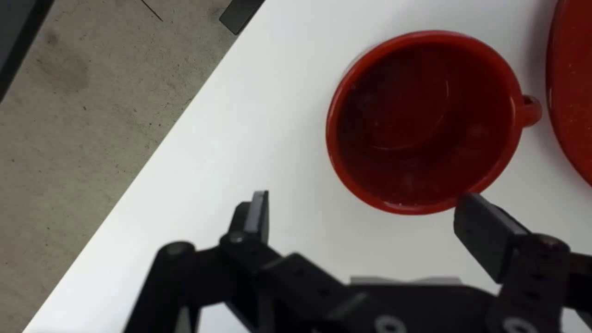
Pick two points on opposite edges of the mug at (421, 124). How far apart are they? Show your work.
Physical size ≈ 9.1 cm
Endpoints: (353, 193), (495, 51)
Size in the image = √((495 − 353)² + (193 − 51)²) = 201 px
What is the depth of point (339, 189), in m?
0.267
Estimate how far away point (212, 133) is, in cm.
26.1
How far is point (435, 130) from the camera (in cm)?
23.0
